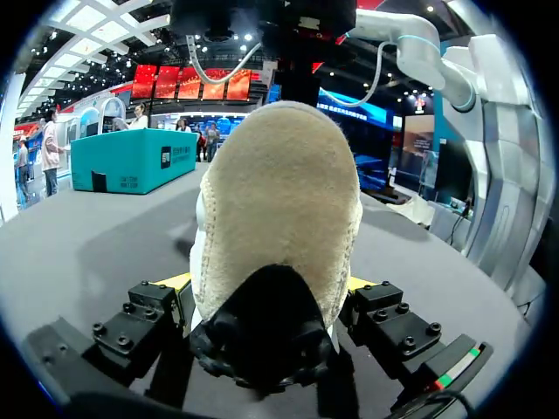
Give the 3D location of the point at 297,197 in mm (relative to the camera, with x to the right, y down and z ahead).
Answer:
(8, -4, 65)

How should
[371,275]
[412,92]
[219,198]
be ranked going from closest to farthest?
1. [219,198]
2. [371,275]
3. [412,92]

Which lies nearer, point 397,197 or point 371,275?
point 371,275

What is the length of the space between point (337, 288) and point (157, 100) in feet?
22.950

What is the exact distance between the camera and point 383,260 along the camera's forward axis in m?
0.191

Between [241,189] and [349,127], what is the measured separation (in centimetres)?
269.1

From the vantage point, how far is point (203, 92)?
4.963 m

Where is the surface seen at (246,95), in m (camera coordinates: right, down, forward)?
(-0.907, -3.783, 5.289)

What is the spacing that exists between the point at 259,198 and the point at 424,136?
592.9 cm

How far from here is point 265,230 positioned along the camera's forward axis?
0.064 m

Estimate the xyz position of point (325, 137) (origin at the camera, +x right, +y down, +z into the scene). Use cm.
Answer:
(1.9, -2.7, 6.5)

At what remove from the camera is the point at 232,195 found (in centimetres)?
6.5

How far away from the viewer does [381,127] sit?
2.284 m

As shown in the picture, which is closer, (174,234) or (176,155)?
(174,234)

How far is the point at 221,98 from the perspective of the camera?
517.7 centimetres

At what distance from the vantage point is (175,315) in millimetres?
71

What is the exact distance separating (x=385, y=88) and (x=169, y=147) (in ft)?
21.611

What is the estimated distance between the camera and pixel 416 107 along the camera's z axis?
3.663 metres

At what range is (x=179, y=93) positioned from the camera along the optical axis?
4699 mm

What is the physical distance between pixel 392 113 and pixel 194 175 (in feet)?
10.112

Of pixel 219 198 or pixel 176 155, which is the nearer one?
pixel 219 198

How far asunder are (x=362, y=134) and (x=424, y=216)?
1.478 meters

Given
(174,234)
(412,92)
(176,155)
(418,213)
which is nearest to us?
(174,234)
